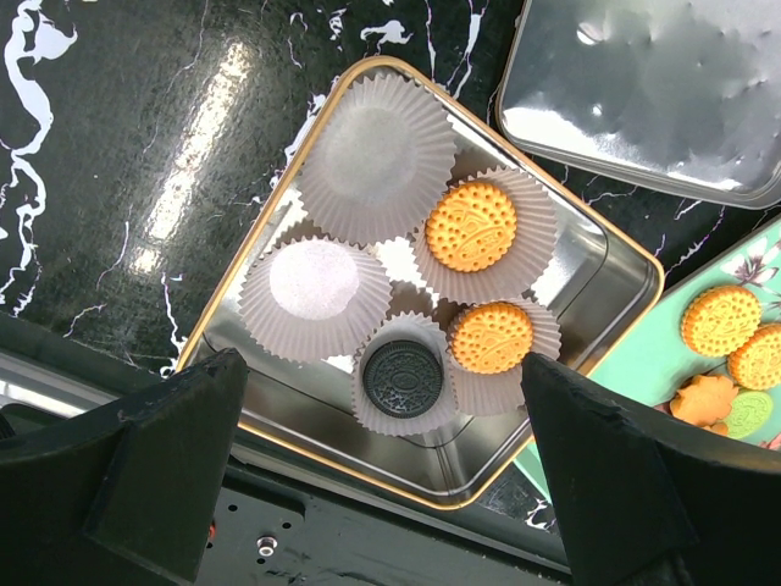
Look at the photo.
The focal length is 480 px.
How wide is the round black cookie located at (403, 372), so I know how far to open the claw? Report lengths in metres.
0.05

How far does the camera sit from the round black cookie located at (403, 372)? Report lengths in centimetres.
28

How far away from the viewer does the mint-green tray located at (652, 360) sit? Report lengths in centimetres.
32

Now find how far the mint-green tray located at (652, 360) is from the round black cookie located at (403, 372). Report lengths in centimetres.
17

